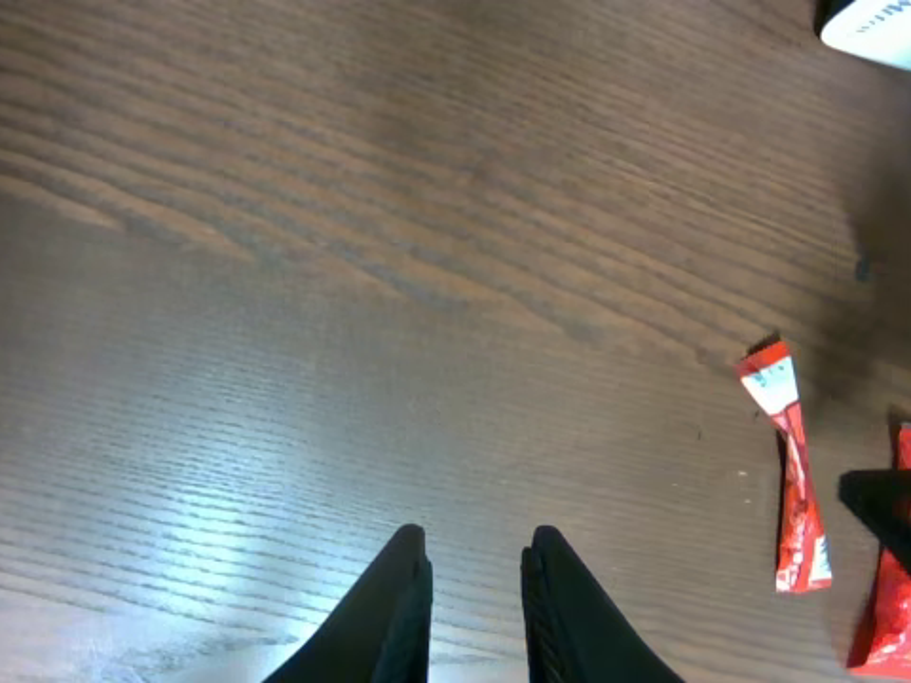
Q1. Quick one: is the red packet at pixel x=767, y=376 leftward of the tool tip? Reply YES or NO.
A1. NO

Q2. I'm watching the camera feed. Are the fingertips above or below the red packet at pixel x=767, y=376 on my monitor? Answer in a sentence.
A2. The fingertips appear below the red packet at pixel x=767, y=376 in the photo.

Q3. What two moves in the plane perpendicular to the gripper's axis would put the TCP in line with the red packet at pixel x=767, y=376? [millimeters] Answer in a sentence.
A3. It's 172 mm right and 103 mm down.

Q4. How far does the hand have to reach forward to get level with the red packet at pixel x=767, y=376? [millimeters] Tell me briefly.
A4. Approx. 242 mm.

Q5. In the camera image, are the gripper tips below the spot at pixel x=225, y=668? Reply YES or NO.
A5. NO.

